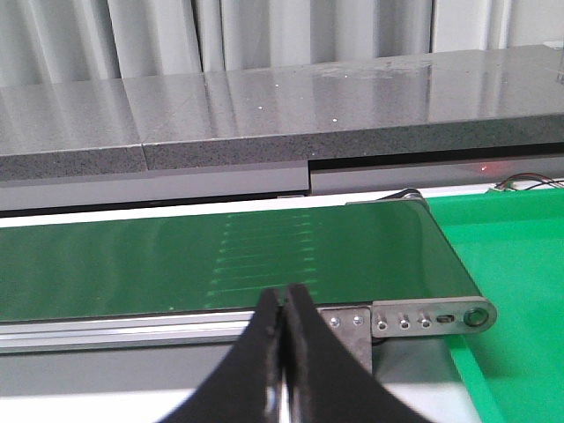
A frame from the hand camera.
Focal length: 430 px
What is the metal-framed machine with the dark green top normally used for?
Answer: Moving items along
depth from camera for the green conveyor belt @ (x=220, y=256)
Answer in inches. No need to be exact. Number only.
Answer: 14
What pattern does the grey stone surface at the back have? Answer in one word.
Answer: Speckled
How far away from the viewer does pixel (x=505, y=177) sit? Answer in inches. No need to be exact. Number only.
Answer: 24
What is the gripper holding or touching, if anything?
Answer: The gripper doesn't appear to be holding or touching anything.
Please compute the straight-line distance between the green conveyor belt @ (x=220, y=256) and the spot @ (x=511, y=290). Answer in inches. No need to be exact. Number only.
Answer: 10
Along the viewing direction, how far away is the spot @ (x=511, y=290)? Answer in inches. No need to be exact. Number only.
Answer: 16
